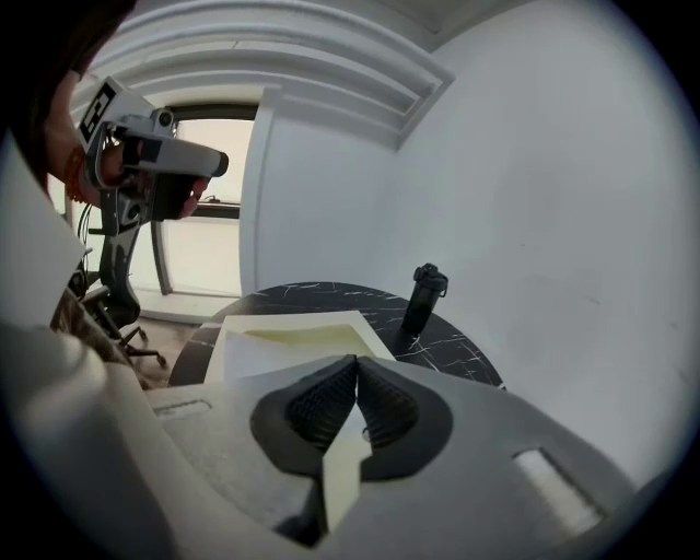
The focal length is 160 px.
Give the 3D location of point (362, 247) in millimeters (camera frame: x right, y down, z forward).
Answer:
(93, -253, 1392)

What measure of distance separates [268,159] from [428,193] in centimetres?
107.8

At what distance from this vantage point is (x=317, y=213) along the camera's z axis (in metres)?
1.18

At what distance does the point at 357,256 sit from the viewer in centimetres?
140.9

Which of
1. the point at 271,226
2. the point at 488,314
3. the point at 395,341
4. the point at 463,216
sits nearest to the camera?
the point at 395,341

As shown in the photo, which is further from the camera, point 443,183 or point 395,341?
point 443,183

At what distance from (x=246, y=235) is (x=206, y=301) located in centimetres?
104.8

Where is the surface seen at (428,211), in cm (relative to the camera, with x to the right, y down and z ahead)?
(44.2, -38.0, 86.8)

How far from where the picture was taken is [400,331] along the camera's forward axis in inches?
19.59

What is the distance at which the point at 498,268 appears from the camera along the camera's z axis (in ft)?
1.66

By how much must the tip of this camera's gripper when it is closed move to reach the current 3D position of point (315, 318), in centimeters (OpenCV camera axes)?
(-8.1, 4.8, 28.1)

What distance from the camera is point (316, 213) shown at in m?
1.18

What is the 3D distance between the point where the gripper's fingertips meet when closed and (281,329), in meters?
0.27

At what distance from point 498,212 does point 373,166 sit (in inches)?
39.20

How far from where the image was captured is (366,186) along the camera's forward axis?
1210 mm

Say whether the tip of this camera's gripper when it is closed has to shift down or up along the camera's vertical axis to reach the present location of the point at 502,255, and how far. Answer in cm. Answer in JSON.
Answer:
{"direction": "up", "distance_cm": 13.5}

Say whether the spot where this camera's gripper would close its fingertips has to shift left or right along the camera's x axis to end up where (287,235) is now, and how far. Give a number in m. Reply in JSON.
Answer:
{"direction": "left", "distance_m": 0.478}

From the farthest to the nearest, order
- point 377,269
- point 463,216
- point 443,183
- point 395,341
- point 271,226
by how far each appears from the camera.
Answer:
point 377,269
point 271,226
point 443,183
point 463,216
point 395,341

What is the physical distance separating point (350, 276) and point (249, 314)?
3.566 ft

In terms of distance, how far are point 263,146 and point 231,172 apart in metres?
0.68

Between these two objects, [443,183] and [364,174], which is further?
[364,174]

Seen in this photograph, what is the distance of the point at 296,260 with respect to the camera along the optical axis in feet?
4.16

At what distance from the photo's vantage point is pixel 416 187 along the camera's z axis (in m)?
0.96

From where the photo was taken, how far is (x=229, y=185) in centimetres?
126.7

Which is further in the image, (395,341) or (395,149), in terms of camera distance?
(395,149)

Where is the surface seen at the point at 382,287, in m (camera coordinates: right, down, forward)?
(0.239, 0.077, 1.274)

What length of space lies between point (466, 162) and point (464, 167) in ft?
0.10
